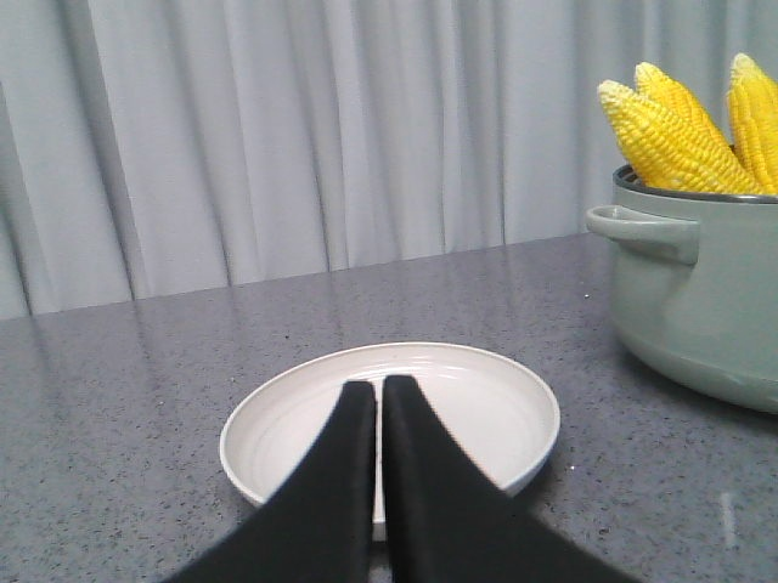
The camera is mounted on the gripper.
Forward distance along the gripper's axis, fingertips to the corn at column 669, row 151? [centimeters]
About 26.6cm.
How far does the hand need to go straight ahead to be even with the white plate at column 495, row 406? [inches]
About 8.8in.
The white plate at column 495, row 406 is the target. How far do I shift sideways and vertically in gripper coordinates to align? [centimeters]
8.0cm right, then 15.5cm down.
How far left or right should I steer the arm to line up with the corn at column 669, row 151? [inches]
7.2in right.
